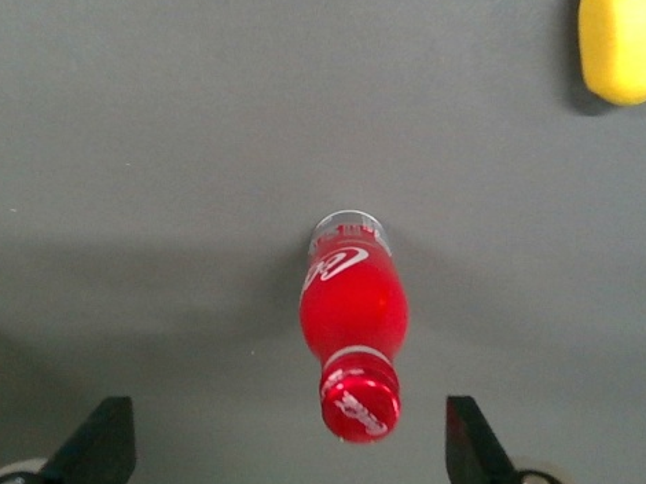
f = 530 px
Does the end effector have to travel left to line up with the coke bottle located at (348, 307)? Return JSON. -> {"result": false}
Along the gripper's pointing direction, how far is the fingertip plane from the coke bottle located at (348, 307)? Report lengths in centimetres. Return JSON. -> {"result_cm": 6.3}
